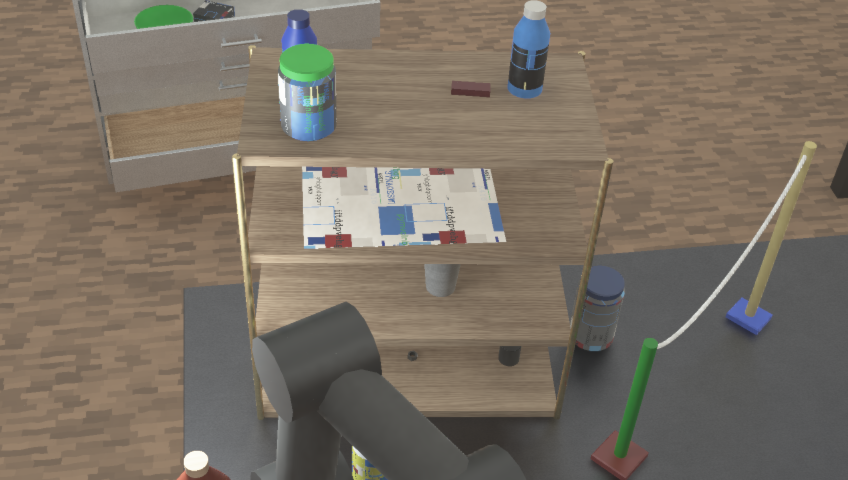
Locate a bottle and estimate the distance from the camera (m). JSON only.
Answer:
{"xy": [529, 52], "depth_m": 1.517}

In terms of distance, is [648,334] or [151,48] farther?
[151,48]

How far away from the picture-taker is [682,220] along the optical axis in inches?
126.93

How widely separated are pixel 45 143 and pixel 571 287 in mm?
1967

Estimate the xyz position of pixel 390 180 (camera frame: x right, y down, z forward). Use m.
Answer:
(-0.052, -0.093, 1.702)

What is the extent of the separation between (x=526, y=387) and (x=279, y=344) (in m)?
0.739

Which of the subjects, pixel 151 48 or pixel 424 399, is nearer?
pixel 424 399

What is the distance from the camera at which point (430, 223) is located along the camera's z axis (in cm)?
163.3

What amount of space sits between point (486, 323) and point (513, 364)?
199 mm

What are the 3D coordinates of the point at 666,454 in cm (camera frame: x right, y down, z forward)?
(40.1, 35.5, 180.4)

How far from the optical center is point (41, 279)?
2932 millimetres

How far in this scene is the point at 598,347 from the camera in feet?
6.399

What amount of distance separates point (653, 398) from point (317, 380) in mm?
847

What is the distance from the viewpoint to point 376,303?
1.756 m

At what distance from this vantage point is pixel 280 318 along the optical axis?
1.723m

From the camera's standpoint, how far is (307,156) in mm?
1451

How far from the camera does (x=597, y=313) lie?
1.890m

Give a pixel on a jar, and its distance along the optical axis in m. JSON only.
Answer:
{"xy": [600, 308], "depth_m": 1.881}

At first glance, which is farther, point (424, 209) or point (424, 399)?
point (424, 399)
